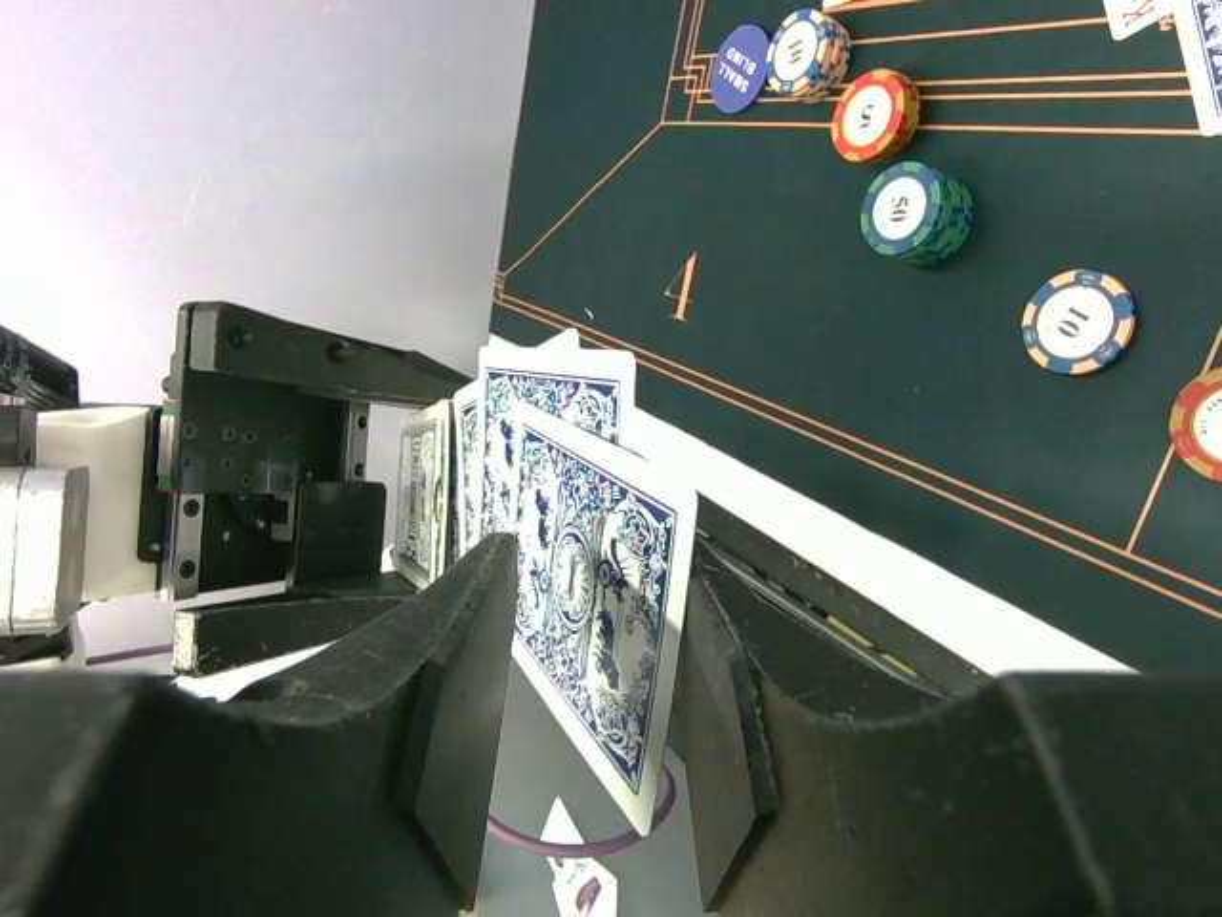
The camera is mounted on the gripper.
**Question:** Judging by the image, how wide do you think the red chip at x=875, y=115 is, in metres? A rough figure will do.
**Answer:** Approximately 0.04 metres

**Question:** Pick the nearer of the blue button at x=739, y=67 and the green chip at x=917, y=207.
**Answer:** The green chip

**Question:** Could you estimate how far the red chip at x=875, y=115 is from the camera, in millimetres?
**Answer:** Approximately 345 millimetres

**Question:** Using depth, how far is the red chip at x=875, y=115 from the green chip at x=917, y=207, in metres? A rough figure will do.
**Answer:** Approximately 0.06 metres

